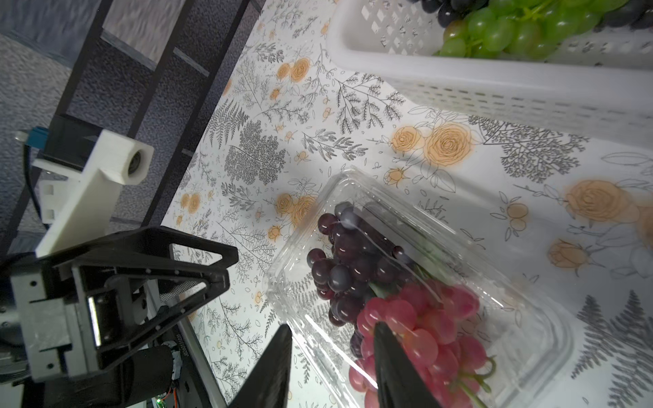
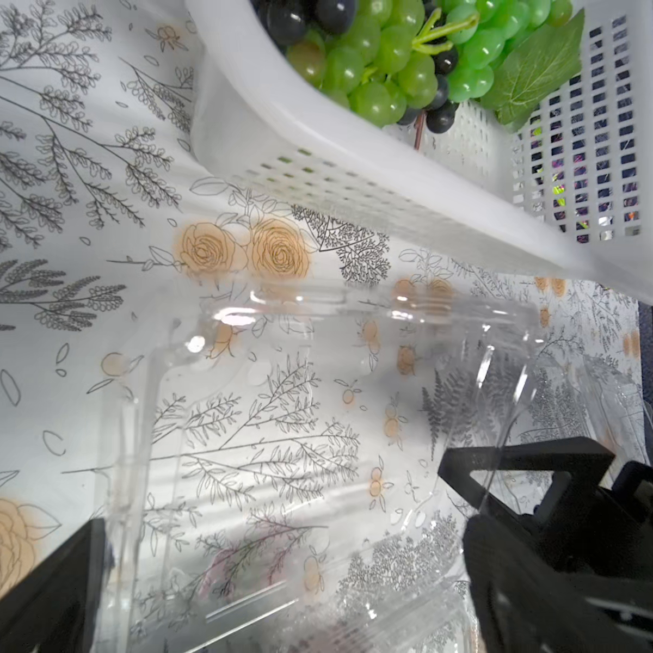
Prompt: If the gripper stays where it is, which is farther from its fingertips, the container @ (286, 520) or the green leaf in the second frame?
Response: The green leaf

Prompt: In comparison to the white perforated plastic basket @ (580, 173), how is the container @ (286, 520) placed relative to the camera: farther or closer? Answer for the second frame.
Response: Closer

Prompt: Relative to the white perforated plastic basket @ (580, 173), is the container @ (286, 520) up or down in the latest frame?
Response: Down

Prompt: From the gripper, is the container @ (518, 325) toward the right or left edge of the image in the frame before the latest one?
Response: Right

